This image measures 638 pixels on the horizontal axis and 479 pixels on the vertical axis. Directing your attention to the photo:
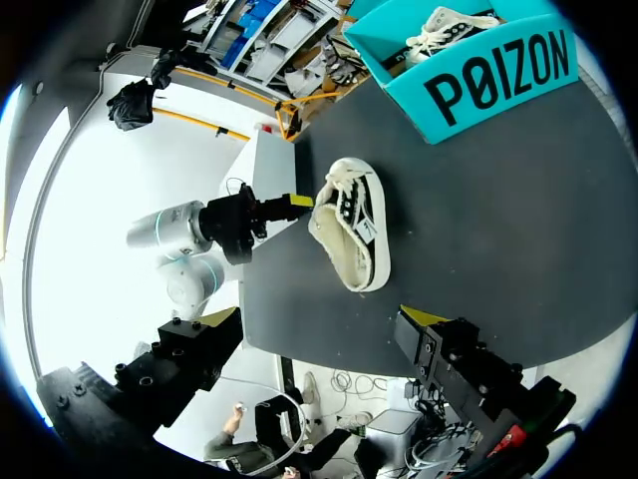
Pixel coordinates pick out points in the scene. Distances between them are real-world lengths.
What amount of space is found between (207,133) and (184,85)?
638 mm

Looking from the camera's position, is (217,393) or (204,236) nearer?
(204,236)

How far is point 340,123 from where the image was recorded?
0.499m

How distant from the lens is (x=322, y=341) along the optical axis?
0.426 m

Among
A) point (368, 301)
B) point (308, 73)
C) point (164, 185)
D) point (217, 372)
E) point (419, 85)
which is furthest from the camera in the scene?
point (308, 73)

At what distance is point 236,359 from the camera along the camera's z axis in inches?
53.41

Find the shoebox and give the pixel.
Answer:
(488,84)

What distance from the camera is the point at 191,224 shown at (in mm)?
294

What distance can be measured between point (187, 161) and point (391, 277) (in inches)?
76.21

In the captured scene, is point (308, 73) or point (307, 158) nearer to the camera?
point (307, 158)

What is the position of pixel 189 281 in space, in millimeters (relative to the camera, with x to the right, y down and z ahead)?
(-243, 83, 330)

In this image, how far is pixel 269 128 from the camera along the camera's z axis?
2.168 m

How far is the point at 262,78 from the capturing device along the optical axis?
1742mm

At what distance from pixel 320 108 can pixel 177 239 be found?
6.752ft

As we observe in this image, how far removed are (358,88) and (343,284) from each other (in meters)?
0.510

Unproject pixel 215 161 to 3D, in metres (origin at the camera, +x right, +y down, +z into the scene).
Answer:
(-0.997, -0.721, 1.731)

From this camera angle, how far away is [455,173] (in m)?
0.268

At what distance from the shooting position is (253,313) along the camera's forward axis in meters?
0.700

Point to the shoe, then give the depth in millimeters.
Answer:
[354, 235], 310 millimeters
